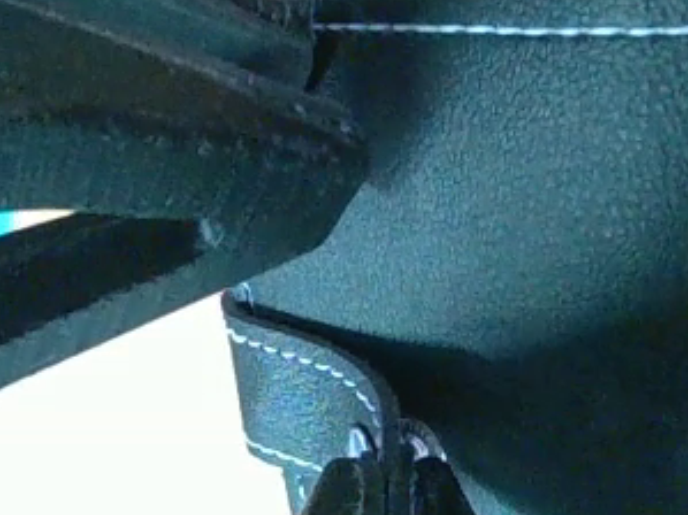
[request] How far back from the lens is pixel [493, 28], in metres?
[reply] around 0.072 m
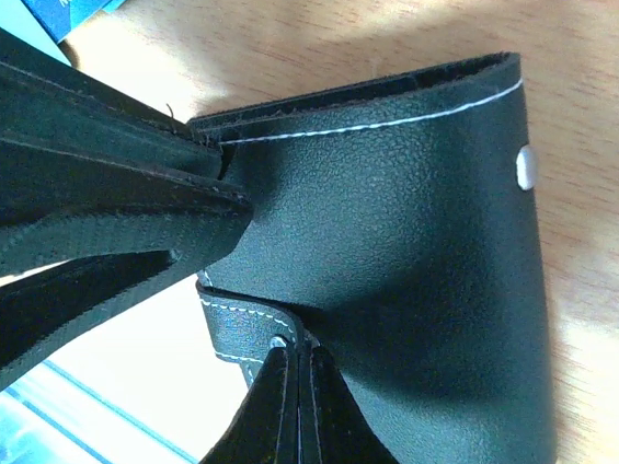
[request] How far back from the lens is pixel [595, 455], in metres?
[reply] around 0.102 m
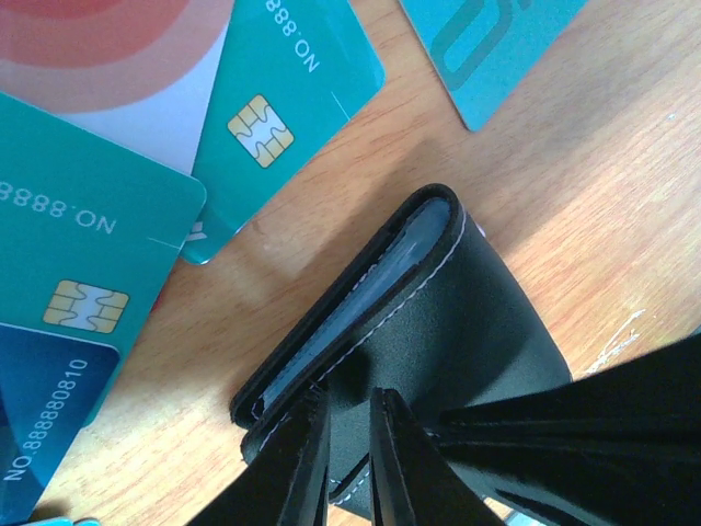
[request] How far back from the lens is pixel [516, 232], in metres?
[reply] around 0.133 m
